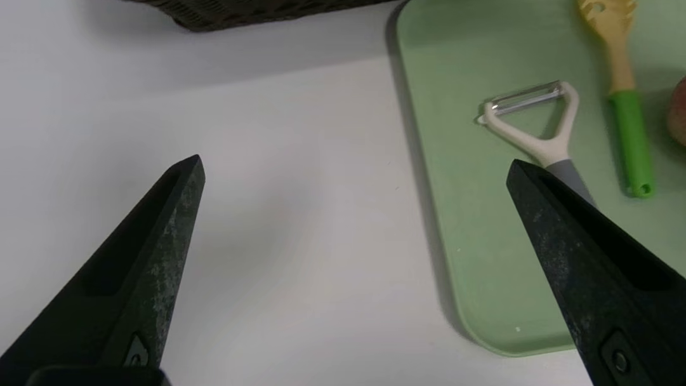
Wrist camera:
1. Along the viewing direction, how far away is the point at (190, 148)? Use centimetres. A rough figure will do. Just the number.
30
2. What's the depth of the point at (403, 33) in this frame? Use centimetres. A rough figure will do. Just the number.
32
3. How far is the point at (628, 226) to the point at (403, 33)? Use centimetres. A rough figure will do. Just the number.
21
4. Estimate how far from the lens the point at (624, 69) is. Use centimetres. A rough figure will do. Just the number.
29
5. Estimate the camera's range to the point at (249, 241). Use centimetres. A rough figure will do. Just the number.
29
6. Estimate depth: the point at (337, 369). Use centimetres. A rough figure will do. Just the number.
27
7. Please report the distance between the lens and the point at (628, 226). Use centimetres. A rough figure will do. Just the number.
28
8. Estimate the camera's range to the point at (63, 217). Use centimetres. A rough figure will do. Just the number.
29
